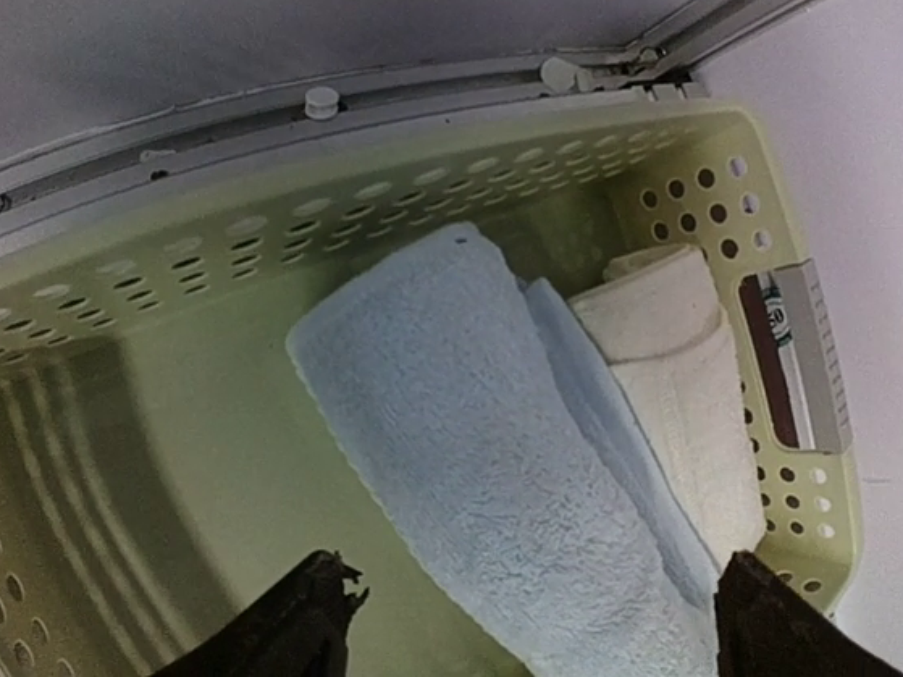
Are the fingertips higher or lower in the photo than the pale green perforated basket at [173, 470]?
Lower.
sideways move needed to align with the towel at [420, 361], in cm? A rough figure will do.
Left 3 centimeters.
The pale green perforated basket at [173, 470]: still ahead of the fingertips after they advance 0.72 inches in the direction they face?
Yes.
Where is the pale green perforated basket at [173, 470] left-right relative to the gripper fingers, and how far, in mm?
Left 112 millimeters.
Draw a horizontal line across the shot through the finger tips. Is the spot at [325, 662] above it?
No.
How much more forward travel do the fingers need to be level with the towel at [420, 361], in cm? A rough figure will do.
About 5 centimeters.
